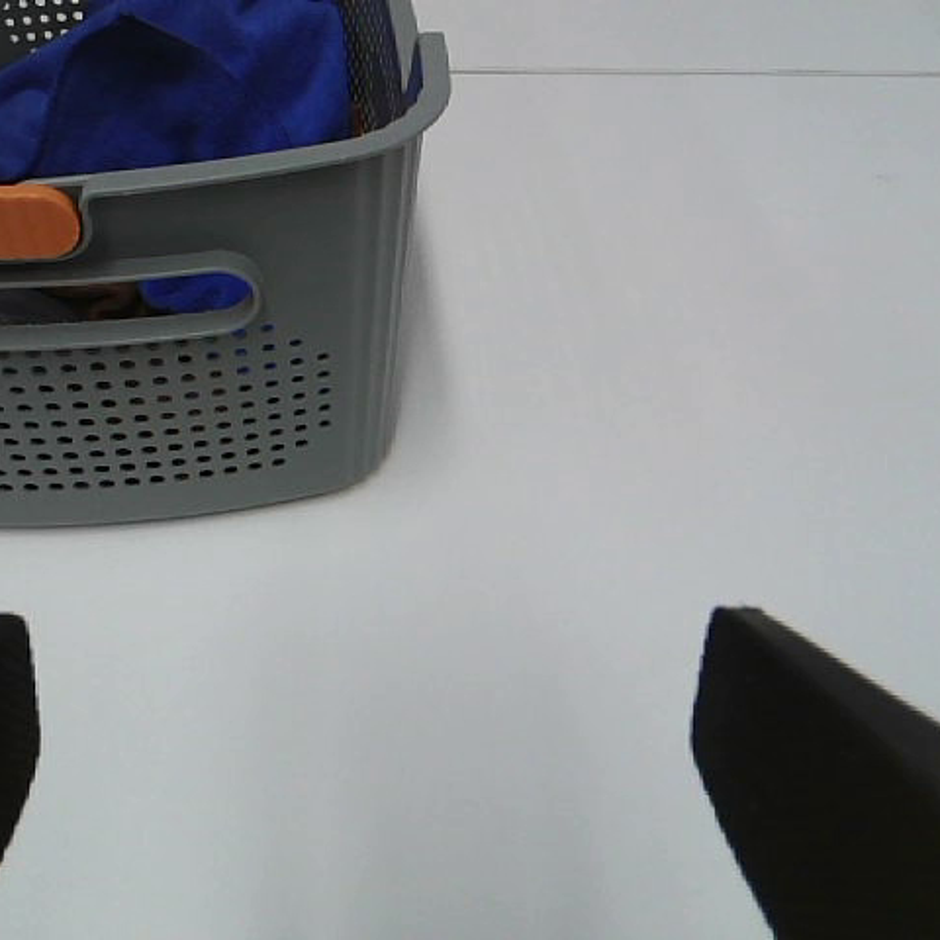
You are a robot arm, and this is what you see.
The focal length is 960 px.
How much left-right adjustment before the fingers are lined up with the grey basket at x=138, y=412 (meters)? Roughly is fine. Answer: left by 0.08 m
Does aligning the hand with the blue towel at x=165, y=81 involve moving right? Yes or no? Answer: no
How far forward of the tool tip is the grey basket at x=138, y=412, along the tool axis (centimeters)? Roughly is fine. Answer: approximately 24 cm
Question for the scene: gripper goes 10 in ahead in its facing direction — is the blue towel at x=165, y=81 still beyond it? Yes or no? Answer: yes
